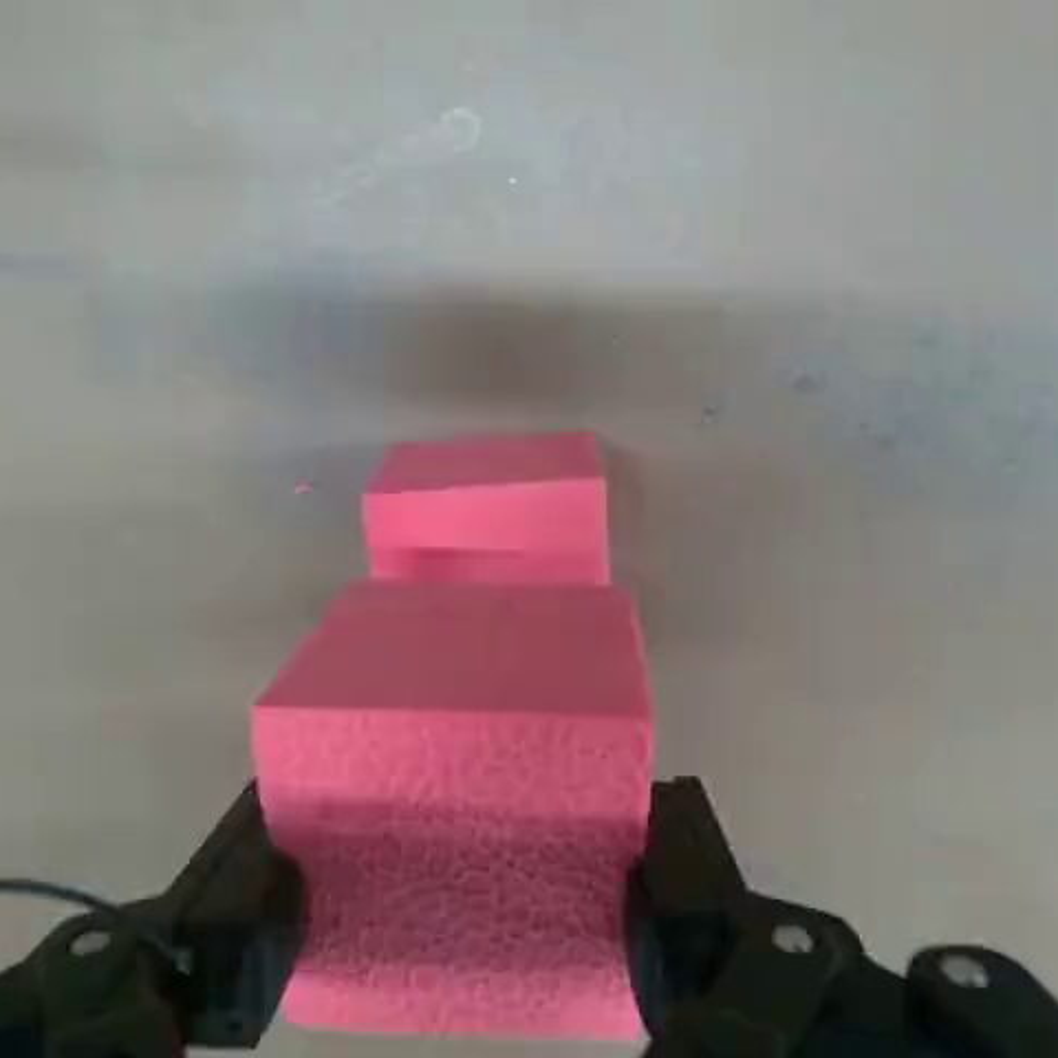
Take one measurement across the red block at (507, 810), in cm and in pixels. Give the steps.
Real size ~ 5.4 cm
Endpoints: (265, 806), (647, 813)
Size in the image = sqrt((647 - 265)**2 + (813 - 806)**2) = 382 px
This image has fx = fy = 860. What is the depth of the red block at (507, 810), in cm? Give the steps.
Depth = focal length * real size / size in the image = 860 * 5.4 / 382 = 12.2 cm
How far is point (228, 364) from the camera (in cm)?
26.1
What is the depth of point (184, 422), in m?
0.267
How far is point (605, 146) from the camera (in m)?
0.244
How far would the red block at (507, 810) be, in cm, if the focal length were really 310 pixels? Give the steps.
Depth = focal length * real size / size in the image = 310 * 5.4 / 382 = 4.4 cm
